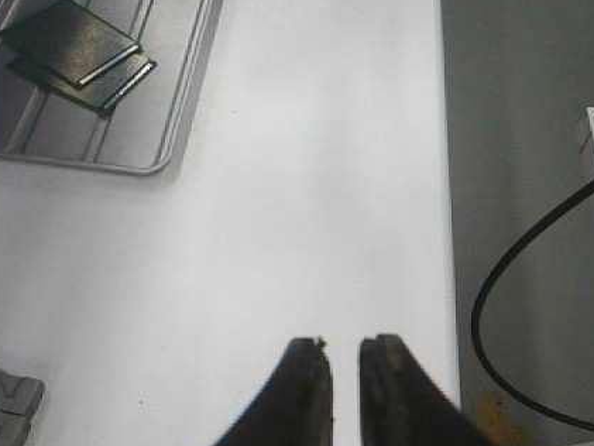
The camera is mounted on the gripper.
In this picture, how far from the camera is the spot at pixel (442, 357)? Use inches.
15.1 inches.
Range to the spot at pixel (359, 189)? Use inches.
17.6 inches.
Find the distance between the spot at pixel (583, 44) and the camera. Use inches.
65.7 inches.
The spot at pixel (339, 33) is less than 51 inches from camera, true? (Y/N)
Y.
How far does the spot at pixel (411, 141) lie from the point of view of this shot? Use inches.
18.7 inches.
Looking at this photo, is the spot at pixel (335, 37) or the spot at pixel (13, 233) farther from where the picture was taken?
The spot at pixel (335, 37).
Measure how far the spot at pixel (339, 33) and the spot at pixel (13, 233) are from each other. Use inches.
10.9 inches.
